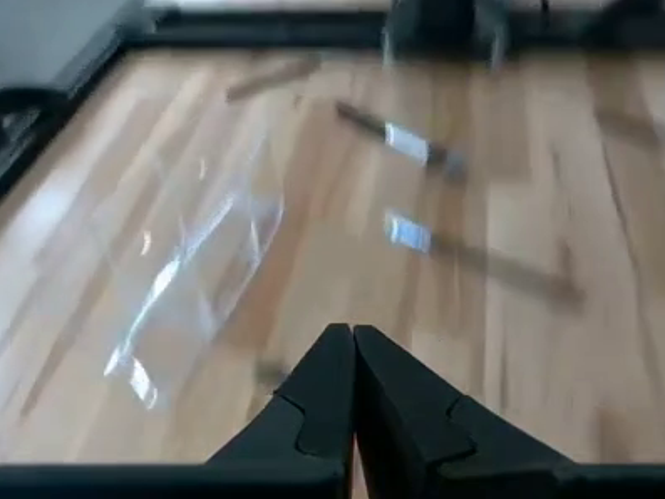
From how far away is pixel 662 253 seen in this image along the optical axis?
369 millimetres

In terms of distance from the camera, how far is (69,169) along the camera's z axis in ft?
1.62

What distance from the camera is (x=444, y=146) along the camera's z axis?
469 millimetres

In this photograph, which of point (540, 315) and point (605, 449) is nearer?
point (605, 449)

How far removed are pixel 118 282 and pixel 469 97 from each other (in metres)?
0.35

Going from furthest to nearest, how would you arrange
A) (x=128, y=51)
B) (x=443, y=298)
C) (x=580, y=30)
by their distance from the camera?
(x=128, y=51)
(x=580, y=30)
(x=443, y=298)

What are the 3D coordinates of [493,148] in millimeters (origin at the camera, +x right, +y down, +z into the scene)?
(134, -85, 461)

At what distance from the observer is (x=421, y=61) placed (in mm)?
571

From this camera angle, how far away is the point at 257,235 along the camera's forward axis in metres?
0.41

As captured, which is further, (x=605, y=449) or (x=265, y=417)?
(x=605, y=449)

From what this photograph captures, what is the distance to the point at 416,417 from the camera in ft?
0.22

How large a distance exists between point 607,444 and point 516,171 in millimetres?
224

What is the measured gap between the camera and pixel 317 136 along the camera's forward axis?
49.5 cm

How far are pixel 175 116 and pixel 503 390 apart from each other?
15.90 inches

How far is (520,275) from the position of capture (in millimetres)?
365

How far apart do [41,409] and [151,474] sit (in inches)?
13.55

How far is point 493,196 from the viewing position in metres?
0.42

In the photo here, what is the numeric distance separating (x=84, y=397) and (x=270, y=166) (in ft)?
0.78

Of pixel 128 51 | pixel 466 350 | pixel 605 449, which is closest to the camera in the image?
pixel 605 449

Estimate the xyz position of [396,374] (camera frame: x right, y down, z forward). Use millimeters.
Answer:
(10, 19, 83)

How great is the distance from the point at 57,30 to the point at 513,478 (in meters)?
3.27

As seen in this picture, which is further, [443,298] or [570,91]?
[570,91]

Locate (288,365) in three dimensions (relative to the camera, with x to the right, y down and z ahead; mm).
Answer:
(-27, 71, 331)
